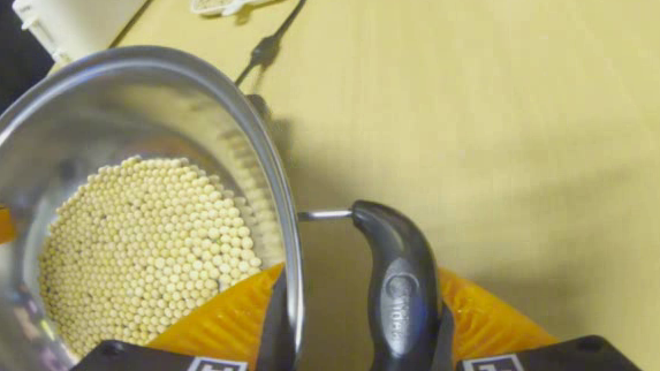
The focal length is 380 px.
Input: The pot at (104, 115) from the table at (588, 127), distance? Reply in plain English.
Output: Straight-line distance, the pot at (104, 115) to the table at (588, 127): 37.0 cm.
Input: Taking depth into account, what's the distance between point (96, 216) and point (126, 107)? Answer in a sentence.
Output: A straight line from point (96, 216) to point (126, 107) would be 9.2 cm long.
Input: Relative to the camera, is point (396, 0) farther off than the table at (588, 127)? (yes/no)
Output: yes
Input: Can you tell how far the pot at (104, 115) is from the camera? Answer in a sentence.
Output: The pot at (104, 115) lies at roughly 21.4 cm from the camera.
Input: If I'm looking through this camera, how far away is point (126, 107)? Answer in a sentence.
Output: The estimated depth of point (126, 107) from the camera is 20.7 cm.
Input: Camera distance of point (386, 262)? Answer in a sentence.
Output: From where the picture was taken, point (386, 262) is about 12.0 cm away.
